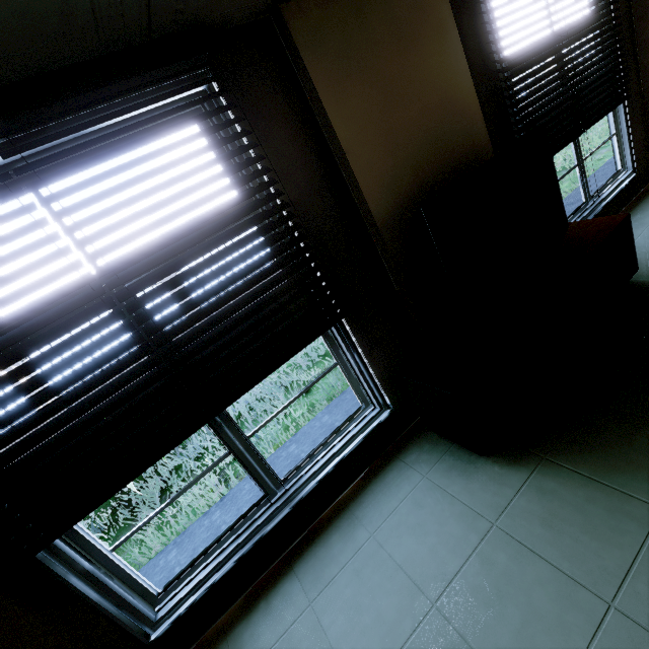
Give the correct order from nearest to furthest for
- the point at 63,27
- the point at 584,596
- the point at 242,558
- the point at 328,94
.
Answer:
1. the point at 63,27
2. the point at 584,596
3. the point at 328,94
4. the point at 242,558

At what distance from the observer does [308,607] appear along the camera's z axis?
1.82 meters

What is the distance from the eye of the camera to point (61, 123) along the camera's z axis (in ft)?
4.64

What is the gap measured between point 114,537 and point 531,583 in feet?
15.0

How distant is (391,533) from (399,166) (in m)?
2.33

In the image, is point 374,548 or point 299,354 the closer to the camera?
point 374,548

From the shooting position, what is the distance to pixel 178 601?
186cm

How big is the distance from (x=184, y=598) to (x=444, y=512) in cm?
159

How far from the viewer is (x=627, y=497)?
1549 millimetres

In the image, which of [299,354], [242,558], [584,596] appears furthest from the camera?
[299,354]

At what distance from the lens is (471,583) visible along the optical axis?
1.56m

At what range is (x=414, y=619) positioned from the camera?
155 cm

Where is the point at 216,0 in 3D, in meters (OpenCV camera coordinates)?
(-0.49, -1.47, 1.47)

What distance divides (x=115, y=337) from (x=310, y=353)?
3.96 m

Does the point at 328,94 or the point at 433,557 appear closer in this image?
the point at 433,557

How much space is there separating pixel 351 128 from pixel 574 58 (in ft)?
9.11

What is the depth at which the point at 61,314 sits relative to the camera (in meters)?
1.45

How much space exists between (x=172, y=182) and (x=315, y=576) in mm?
2358

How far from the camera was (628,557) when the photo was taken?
1.38 m

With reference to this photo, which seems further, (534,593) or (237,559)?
(237,559)

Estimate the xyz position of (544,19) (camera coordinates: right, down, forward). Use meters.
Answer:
(1.88, -2.61, 2.78)

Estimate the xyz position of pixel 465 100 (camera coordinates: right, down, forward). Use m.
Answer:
(1.05, -1.66, 2.41)

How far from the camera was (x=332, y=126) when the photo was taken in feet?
6.36
